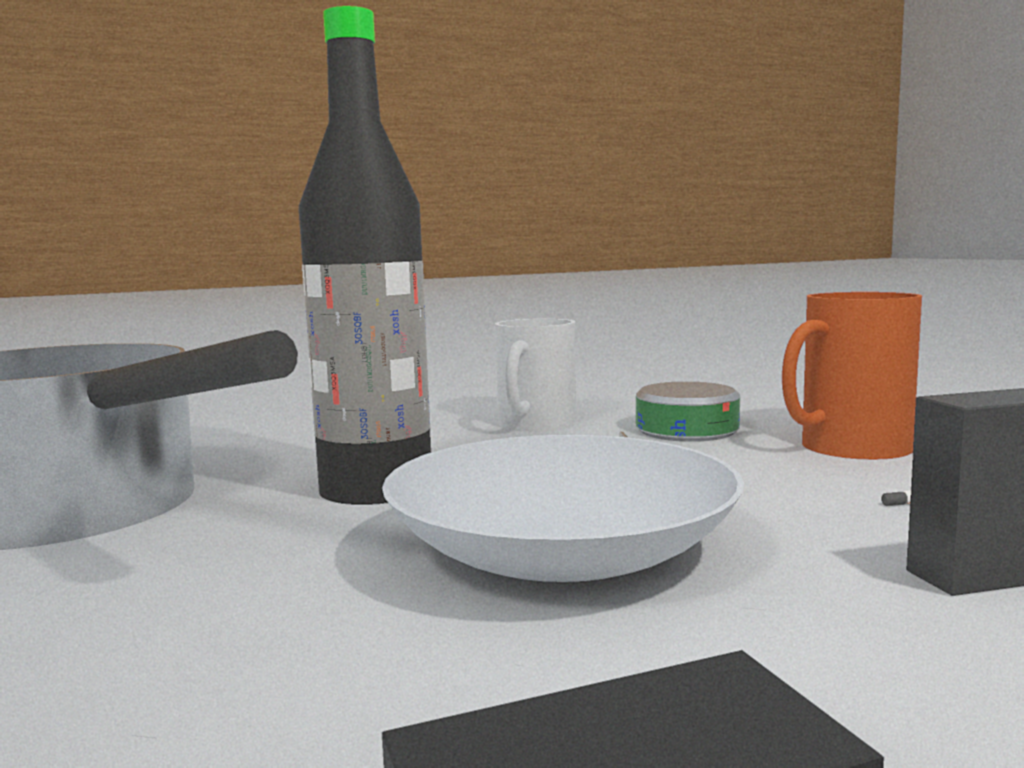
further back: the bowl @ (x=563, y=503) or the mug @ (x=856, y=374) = The mug
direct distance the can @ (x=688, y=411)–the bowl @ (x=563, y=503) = 196 mm
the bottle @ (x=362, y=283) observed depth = 497 mm
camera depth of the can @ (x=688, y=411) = 648 mm
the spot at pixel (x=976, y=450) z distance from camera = 358 mm
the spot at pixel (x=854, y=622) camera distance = 347 mm
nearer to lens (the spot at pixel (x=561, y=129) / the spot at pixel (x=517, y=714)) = The spot at pixel (x=517, y=714)
